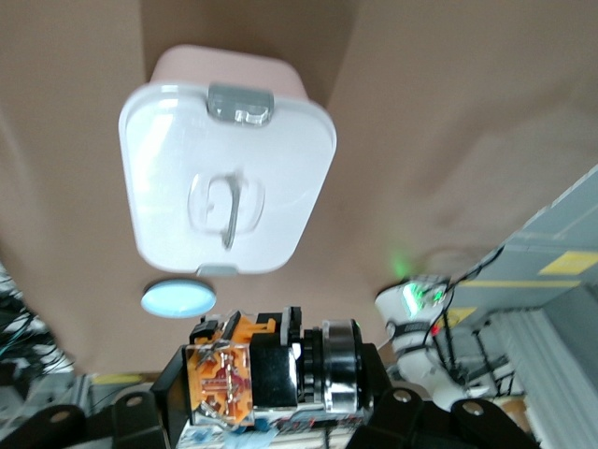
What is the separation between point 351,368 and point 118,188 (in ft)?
2.02

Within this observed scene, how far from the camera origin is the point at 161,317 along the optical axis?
1.06 meters

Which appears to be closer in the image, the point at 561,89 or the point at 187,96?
the point at 187,96

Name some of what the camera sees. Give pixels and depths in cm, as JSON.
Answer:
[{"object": "box", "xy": [225, 168], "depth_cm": 42.9}]

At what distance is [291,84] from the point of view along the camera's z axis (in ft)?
1.45

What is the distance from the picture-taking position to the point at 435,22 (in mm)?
477

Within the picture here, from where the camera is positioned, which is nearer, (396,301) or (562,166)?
(562,166)

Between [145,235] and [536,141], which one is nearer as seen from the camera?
[145,235]

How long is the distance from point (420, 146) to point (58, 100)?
0.57 metres

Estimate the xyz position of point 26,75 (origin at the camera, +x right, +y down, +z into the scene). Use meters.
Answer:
(-0.349, -0.192, 0.456)

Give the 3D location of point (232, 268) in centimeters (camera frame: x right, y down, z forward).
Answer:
(-11.5, 7.1, 60.3)

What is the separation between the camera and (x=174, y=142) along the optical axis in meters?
0.39

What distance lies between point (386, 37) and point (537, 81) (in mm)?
280

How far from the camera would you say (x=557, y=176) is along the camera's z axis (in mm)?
780

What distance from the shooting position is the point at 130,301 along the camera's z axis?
0.96 metres

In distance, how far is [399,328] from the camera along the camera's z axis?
1.04 m

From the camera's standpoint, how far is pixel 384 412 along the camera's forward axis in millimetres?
103

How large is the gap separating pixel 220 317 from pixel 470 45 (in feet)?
1.77
